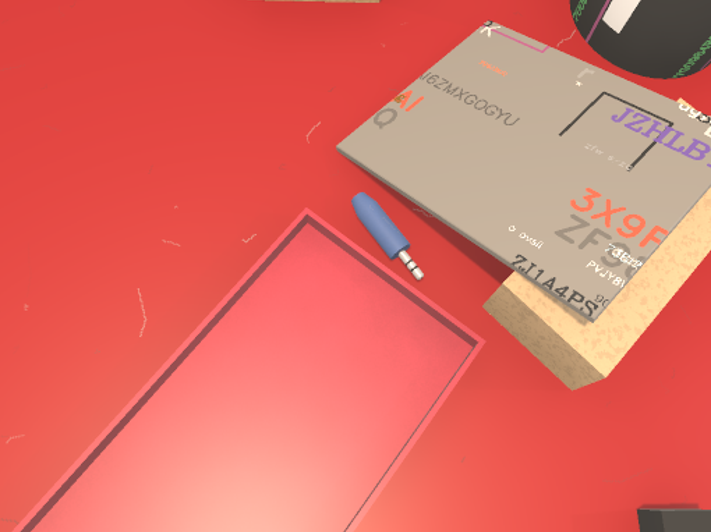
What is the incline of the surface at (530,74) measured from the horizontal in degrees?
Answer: 19
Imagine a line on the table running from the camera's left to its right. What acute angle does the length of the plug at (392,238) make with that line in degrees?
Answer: 54
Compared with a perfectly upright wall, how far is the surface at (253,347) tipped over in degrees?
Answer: 90
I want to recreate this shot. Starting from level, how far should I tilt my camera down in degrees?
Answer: 71
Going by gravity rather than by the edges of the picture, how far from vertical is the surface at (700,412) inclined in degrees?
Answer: 90
